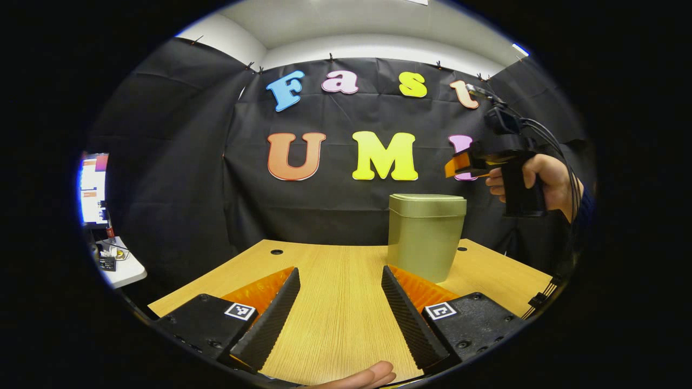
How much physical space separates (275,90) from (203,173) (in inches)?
26.77

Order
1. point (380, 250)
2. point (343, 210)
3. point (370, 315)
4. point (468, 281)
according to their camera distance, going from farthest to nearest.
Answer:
point (343, 210)
point (380, 250)
point (468, 281)
point (370, 315)

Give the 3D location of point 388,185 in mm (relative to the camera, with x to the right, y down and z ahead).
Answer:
(219, -79, 823)

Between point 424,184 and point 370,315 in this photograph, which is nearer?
point 370,315

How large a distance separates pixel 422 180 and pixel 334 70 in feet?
3.063

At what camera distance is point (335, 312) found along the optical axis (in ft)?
0.990

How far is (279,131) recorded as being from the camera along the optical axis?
0.788 meters

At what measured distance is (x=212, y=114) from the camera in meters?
0.608

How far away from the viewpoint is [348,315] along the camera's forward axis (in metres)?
0.290

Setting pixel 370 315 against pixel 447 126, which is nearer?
pixel 370 315

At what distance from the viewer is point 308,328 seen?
0.240 meters

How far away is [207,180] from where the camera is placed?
64.8 cm

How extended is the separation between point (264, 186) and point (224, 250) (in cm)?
45.1

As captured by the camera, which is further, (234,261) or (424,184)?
(424,184)

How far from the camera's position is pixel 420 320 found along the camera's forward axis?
0.204 feet

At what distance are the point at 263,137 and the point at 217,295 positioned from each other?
0.813 metres

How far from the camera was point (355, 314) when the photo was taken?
296 mm

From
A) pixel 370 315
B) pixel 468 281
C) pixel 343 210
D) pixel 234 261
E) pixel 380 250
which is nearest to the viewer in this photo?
pixel 370 315

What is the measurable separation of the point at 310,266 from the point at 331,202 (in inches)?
14.35

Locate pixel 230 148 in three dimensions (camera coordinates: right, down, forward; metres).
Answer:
(-0.609, -0.310, 0.745)

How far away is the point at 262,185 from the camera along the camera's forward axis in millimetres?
763

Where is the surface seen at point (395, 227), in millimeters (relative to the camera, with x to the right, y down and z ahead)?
(143, 88, 455)

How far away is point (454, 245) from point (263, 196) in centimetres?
79.3
